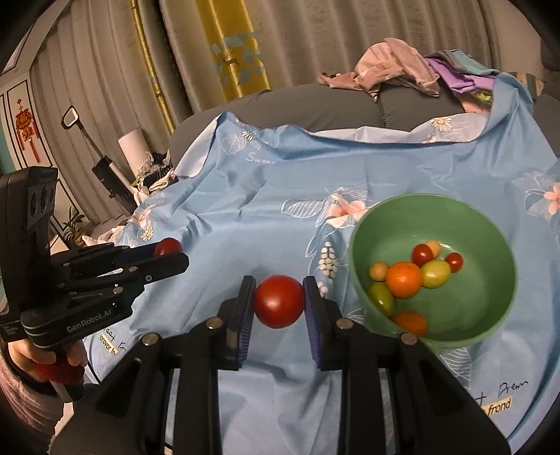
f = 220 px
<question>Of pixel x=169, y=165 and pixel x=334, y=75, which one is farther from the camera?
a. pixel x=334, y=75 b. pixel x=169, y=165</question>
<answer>b. pixel x=169, y=165</answer>
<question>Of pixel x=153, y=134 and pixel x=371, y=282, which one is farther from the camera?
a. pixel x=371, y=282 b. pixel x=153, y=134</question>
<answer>b. pixel x=153, y=134</answer>
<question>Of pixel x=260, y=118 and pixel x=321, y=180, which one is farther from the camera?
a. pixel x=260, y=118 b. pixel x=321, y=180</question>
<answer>a. pixel x=260, y=118</answer>
